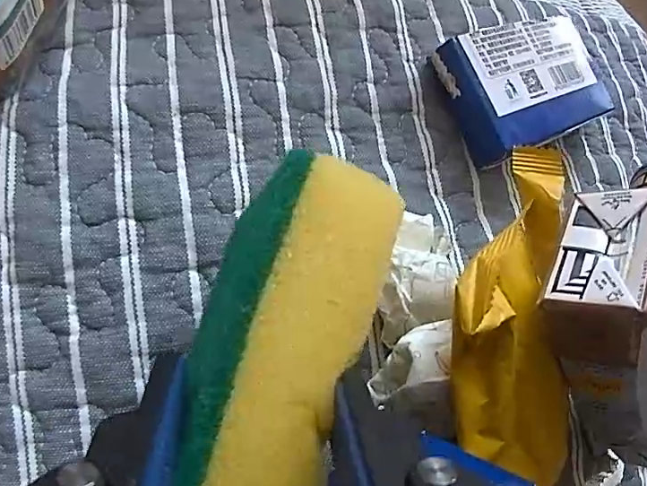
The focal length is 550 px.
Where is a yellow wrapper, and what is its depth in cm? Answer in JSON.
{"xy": [507, 351], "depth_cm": 14.5}
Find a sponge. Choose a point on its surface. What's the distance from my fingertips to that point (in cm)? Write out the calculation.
Where the fingertips would meet: pixel (251, 376), depth ≈ 13.1 cm
Sponge: pixel (279, 351), depth ≈ 11.5 cm
Forward = object depth − fingertip depth = 11.5 − 13.1 = -1.6 cm
Right of the fingertips ≈ 0.6 cm
Down from the fingertips ≈ -1.0 cm
Total distance = √(forward² + right² + down²) = √((-1.6)² + 0.6² + (-1.0)²) = 2.0 cm
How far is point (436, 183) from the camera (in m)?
0.226
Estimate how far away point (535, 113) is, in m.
0.220
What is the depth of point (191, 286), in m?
0.188
